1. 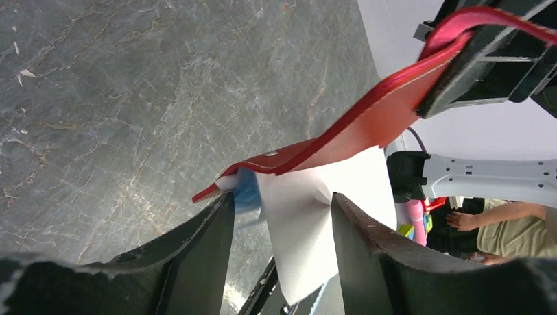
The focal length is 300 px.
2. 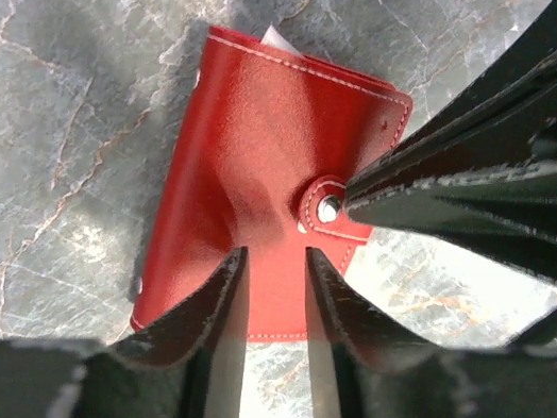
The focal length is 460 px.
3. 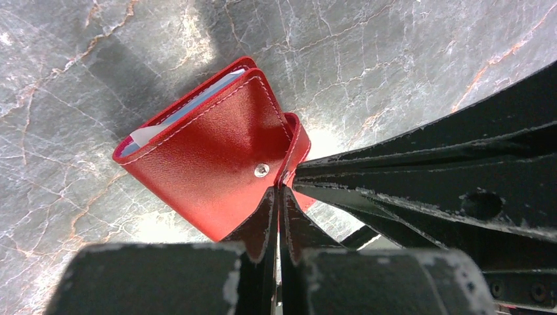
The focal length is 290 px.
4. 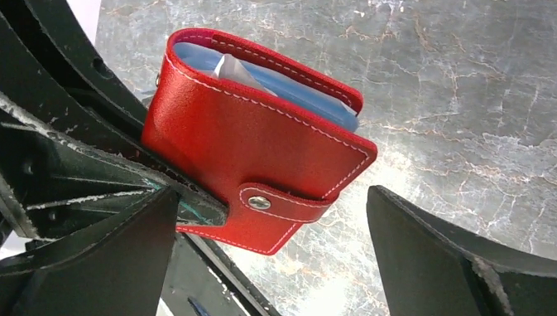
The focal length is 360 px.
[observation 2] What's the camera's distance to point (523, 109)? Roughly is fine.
9 cm

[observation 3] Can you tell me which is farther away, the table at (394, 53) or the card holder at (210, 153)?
the table

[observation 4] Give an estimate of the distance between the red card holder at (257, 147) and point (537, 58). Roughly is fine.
19 cm

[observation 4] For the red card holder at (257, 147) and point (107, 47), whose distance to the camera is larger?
point (107, 47)

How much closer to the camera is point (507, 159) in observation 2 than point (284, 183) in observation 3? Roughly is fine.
5 cm

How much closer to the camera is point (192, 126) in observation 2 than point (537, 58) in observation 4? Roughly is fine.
7 cm

